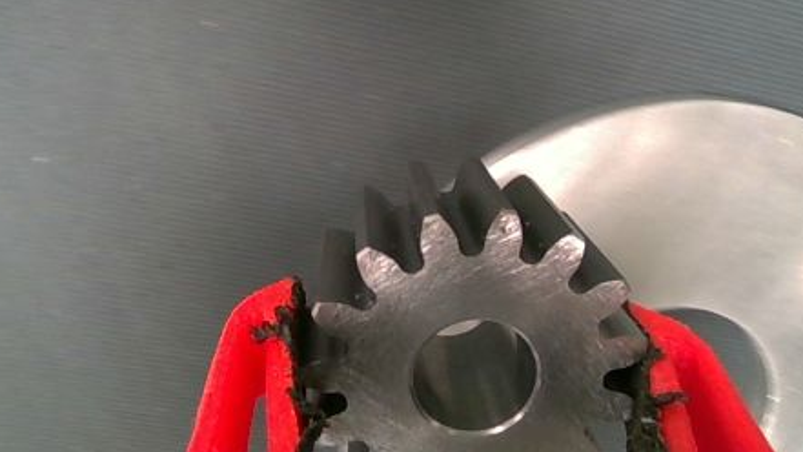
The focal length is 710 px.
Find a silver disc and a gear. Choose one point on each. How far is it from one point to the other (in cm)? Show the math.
Silver disc: pixel (732, 208), depth ≈ 13.7 cm
Gear: pixel (457, 279), depth ≈ 8.1 cm
Offset across the image ≈ 5.9 cm
Depth offset = 13.7 - 8.1 = 5.6 cm
Straight-line distance = sqrt(offset across the image^2 + depth offset^2) = sqrt(5.9^2 + 5.6^2) = 8.1 cm
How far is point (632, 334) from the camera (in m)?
0.083
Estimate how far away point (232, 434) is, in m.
0.072
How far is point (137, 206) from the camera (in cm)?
13.1
